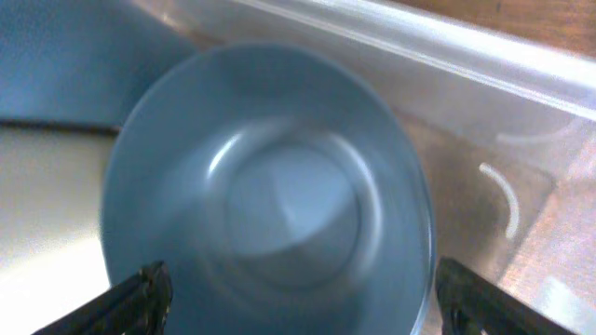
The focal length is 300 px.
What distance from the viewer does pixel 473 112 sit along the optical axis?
0.161m

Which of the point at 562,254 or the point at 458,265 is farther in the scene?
the point at 562,254

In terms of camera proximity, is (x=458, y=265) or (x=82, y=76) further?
(x=82, y=76)

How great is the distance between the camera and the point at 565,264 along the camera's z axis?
145mm

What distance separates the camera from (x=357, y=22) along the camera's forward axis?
0.614 ft

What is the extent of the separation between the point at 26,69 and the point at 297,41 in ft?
0.482

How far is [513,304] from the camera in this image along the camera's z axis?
0.066 meters

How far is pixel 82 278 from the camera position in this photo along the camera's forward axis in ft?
0.953

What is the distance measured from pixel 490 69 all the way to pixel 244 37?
160 millimetres

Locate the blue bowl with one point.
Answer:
(270, 186)

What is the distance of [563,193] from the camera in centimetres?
14.6

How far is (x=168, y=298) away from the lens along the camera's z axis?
0.310 ft

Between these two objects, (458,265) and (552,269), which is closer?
(458,265)

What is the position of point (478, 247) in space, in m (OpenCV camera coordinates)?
(0.097, 0.044, 0.160)

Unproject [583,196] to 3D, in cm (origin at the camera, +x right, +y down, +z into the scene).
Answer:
(13.8, 1.5, 14.3)

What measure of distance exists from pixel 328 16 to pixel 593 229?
18.2 centimetres

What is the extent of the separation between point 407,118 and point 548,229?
3.48 inches

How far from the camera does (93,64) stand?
0.160m
